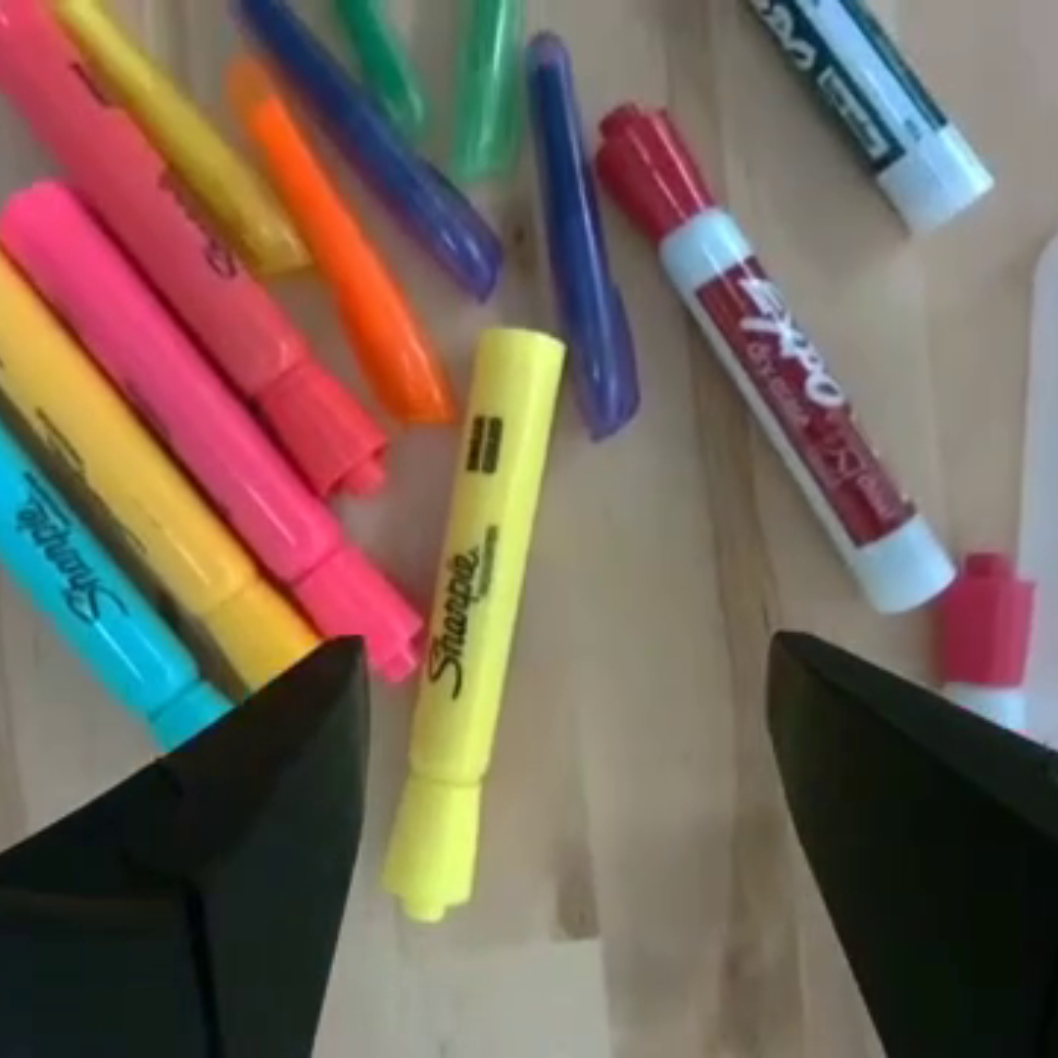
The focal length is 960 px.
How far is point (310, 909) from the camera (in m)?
0.080
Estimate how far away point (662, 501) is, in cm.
21.0
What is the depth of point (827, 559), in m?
0.212
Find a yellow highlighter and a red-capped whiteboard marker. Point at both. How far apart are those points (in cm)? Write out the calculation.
Yellow highlighter: pixel (471, 612), depth ≈ 19.1 cm
Red-capped whiteboard marker: pixel (783, 354), depth ≈ 19.8 cm
Offset across the image ≈ 8.3 cm
Depth offset = 19.8 − 19.1 = 0.7 cm
Straight-line distance = √(offset across the image² + depth offset²) = √(8.3² + 0.7²) = 8.3 cm
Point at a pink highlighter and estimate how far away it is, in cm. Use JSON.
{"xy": [195, 412], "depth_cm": 18.9}
